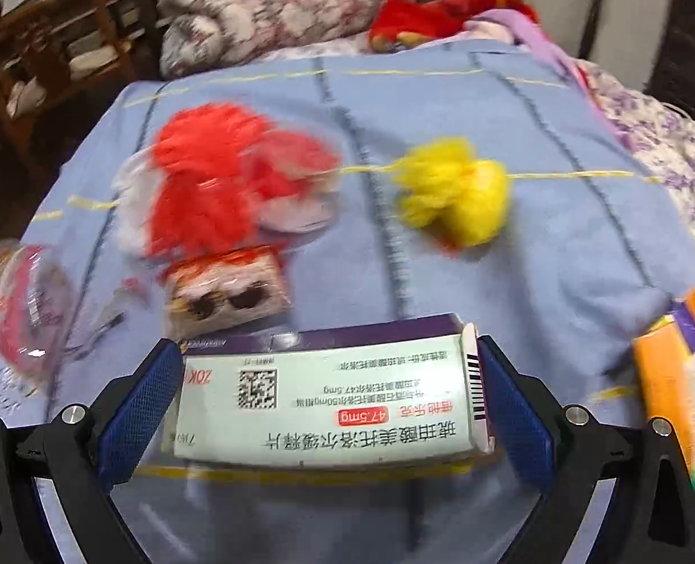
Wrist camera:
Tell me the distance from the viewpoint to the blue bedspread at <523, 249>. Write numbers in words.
Five inches.

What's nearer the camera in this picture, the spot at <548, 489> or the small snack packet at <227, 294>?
The spot at <548, 489>.

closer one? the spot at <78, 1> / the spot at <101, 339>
The spot at <101, 339>.

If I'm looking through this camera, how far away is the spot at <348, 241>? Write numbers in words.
Six inches.

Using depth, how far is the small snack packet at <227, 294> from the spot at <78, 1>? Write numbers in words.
Thirty-eight inches.

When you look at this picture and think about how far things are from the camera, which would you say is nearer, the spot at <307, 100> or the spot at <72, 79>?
The spot at <307, 100>.

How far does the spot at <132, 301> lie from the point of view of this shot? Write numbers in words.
Six inches.

